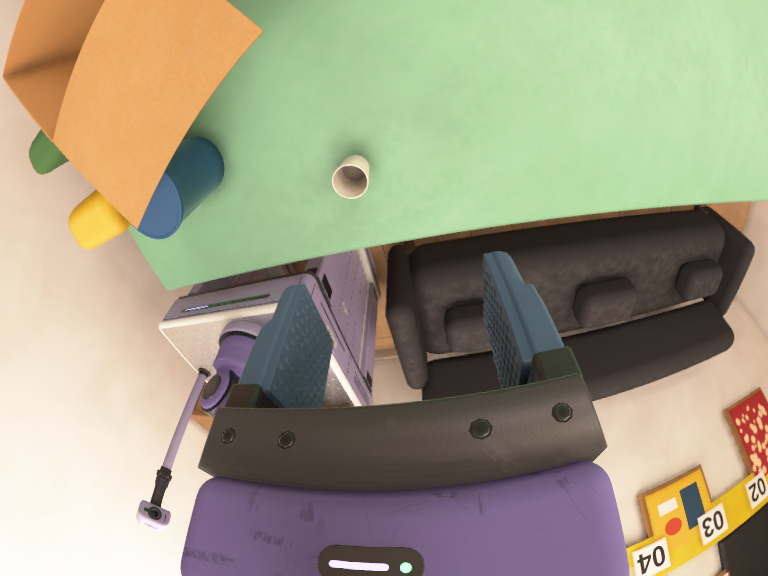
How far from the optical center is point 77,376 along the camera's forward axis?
0.84 meters

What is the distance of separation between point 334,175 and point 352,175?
8.3 cm

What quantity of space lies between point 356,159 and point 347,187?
0.200ft

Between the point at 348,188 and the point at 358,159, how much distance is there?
6.2cm

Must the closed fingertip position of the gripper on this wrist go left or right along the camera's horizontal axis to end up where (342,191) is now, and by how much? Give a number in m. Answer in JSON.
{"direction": "left", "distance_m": 0.087}

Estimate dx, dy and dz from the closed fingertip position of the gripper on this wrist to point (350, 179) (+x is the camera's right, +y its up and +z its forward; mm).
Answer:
(-77, 235, 492)

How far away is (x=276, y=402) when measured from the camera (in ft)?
0.29

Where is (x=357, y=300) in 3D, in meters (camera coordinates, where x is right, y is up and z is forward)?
(-0.116, -0.055, 1.350)

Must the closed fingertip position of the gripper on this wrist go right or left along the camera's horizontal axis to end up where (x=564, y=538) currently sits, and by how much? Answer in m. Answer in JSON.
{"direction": "right", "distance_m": 0.024}

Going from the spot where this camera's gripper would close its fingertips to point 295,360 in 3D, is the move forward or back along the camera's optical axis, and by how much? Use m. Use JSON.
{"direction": "back", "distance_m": 0.025}

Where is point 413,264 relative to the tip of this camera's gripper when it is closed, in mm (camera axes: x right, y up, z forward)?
(138, 122, 1382)

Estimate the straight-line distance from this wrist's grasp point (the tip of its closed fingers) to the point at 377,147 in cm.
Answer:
54.1

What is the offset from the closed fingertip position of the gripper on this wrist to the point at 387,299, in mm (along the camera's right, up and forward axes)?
(9, -44, 1237)

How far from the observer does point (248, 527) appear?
0.05 meters

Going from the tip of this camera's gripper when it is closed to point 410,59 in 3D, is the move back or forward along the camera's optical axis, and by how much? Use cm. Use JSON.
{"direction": "forward", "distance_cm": 33.7}

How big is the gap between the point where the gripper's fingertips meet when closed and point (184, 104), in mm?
371

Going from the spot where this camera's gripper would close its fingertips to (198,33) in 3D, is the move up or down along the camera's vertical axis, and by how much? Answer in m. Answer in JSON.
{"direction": "up", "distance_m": 0.297}

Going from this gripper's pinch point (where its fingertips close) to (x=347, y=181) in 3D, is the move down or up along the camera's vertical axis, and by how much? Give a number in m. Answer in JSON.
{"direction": "up", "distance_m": 0.227}

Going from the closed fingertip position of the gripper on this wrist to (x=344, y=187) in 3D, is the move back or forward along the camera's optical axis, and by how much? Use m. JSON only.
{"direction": "forward", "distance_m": 0.458}

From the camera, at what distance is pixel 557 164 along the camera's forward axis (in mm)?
578
